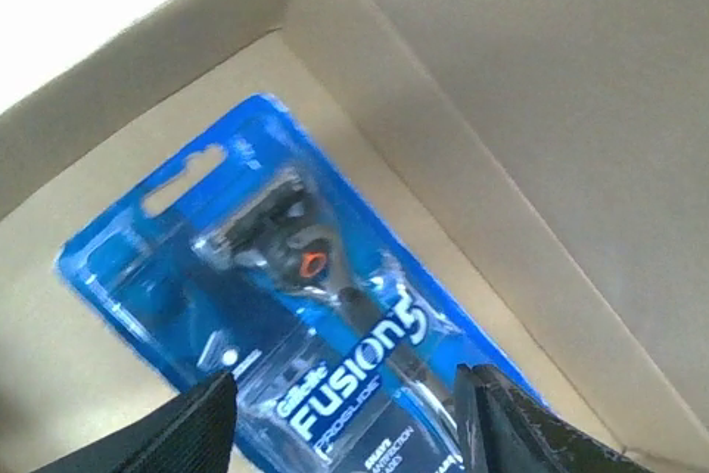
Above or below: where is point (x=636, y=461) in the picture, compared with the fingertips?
below
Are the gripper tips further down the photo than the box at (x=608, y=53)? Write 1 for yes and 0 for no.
1
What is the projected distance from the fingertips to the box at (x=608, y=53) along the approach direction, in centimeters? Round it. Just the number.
6
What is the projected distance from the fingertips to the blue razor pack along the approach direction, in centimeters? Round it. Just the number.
7
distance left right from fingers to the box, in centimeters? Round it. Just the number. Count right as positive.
6
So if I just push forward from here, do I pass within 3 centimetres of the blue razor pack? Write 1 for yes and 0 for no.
0
